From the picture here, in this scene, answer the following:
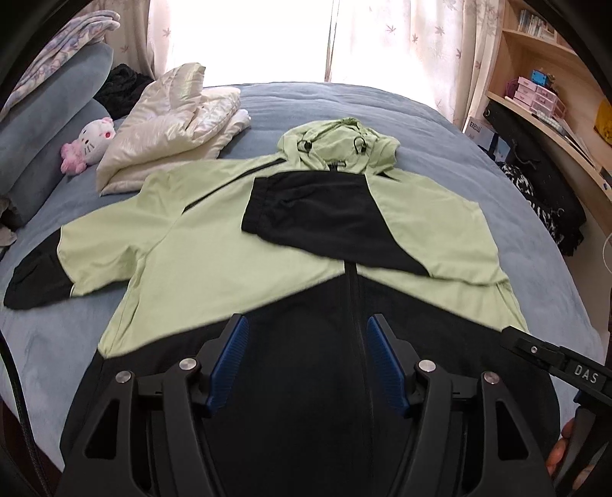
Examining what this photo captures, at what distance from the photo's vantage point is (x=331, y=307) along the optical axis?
23.0 centimetres

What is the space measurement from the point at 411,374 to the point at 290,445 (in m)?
0.134

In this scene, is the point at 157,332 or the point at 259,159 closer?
the point at 157,332

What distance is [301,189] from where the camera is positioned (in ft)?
1.120

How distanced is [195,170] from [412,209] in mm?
368

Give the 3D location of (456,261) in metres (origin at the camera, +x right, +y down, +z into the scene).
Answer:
(0.216, 0.002, 0.284)

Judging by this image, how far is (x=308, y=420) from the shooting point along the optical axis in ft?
0.509

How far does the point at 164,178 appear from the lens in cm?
32.9

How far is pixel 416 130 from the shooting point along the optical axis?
24.16 inches

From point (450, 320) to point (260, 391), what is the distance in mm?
213

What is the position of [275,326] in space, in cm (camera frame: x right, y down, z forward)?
(-2.7, 6.1, 21.1)

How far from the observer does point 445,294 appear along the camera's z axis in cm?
24.8

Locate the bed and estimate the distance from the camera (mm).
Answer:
(440, 126), 692 mm

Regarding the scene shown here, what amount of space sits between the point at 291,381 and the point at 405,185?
1.214 feet

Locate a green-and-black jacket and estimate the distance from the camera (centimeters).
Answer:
[214,245], 26.6 centimeters

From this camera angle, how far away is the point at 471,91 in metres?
0.782

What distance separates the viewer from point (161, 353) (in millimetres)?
176

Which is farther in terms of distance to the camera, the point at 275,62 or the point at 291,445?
the point at 275,62

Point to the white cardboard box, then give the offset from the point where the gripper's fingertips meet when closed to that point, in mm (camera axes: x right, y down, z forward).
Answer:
[476, 128], offset (977, -783, 777)
